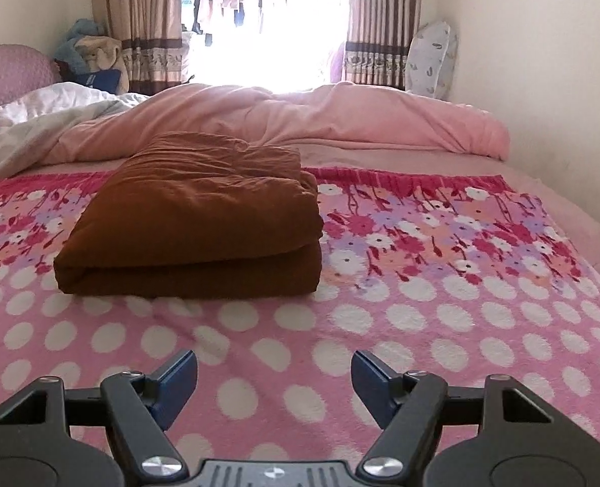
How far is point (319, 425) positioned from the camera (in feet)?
0.84

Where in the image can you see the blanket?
(423, 323)

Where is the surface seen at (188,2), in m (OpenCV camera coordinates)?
(-0.913, -2.112, 2.676)

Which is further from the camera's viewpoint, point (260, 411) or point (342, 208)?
point (342, 208)

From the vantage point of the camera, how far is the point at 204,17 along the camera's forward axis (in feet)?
9.23

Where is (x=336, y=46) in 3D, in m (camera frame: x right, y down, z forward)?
(0.303, -1.543, 2.662)

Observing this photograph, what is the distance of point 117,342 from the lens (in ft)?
1.02

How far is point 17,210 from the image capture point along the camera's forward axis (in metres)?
0.57

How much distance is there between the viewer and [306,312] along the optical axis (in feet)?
1.22

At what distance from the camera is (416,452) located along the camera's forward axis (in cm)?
6.0

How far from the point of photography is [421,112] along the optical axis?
101.7 centimetres

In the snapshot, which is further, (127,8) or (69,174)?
(127,8)

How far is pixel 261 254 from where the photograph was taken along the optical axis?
35.8cm

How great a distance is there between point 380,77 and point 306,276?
2.59m

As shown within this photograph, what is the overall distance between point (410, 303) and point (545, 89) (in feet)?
5.41

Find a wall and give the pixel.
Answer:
(575, 81)

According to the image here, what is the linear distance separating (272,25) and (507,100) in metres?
2.12

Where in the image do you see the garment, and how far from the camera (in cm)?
[195, 222], 34.4 cm

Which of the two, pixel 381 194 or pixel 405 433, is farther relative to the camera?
pixel 381 194

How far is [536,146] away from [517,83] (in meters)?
0.38
